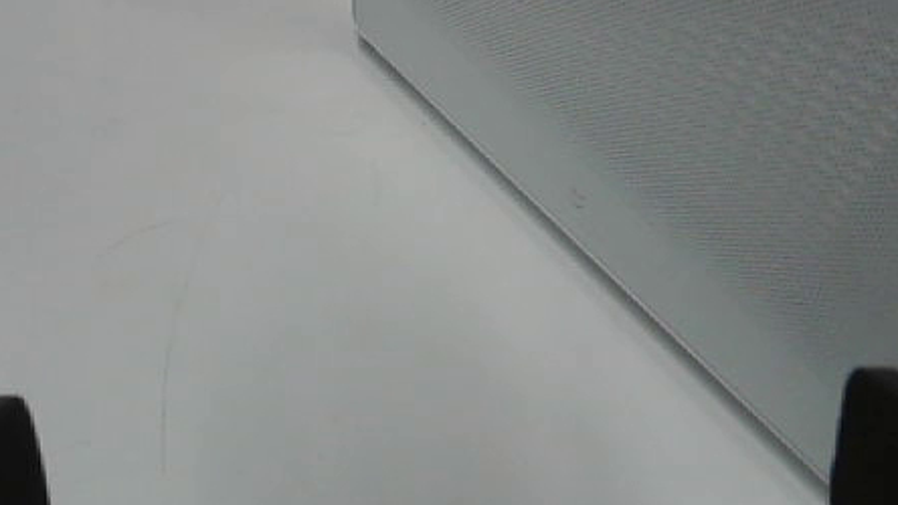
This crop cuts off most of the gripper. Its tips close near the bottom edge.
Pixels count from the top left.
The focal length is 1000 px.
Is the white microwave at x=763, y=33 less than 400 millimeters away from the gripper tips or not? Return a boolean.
True

